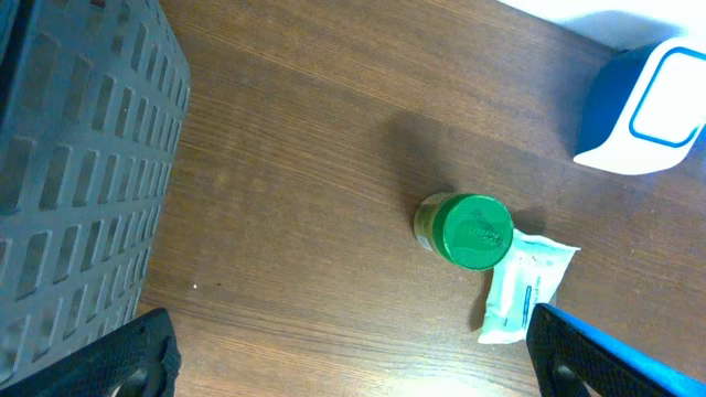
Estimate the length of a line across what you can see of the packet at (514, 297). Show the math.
Real size ~ 13.3 cm
Opposite edges: (490, 343), (547, 238)
Apparent size = sqrt((547 - 490)**2 + (343 - 238)**2) = 119 px
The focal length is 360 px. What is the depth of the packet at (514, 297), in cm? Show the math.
Distance from the camera = focal length * real size / apparent size = 360 * 13.3 / 119 = 40.2 cm
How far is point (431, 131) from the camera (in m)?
0.390
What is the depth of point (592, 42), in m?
0.416
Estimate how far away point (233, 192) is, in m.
0.360
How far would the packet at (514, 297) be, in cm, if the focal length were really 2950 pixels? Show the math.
Distance from the camera = focal length * real size / apparent size = 2950 * 13.3 / 119 = 329.7 cm
